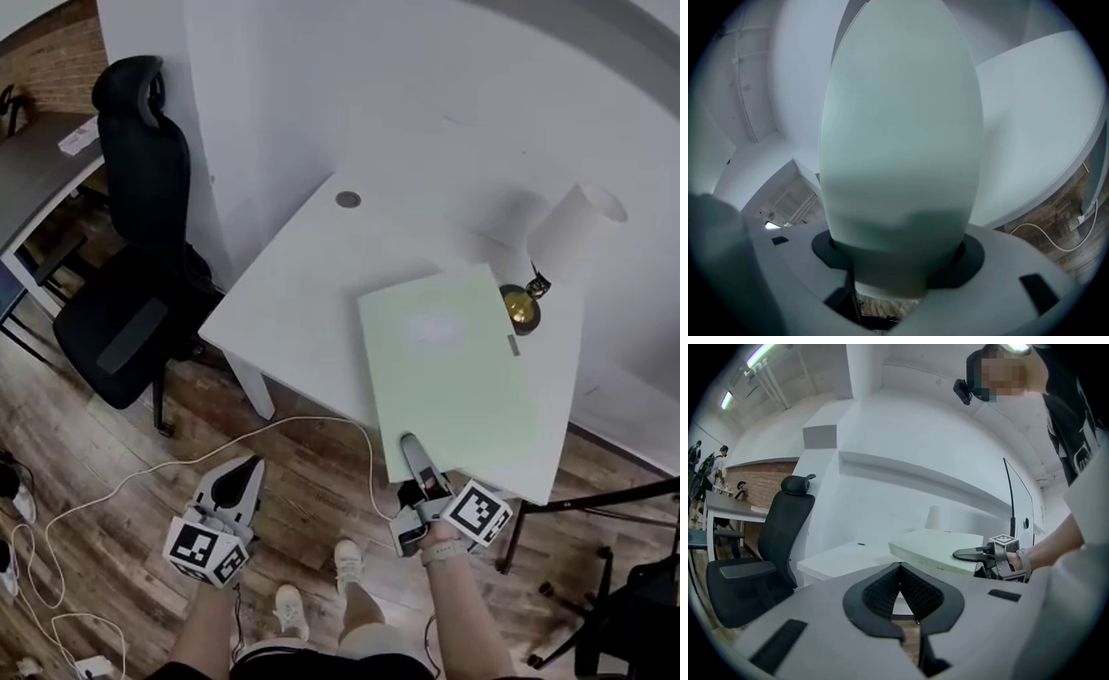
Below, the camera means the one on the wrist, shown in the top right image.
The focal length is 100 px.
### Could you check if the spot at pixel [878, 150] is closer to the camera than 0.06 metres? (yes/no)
Yes

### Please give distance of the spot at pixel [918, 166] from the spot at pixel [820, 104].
Estimated: 0.837 metres.

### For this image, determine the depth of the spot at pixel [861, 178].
Looks like 0.046 metres.

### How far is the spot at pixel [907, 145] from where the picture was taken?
It's roughly 0.044 metres from the lens.

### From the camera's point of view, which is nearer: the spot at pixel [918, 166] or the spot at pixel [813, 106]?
the spot at pixel [918, 166]

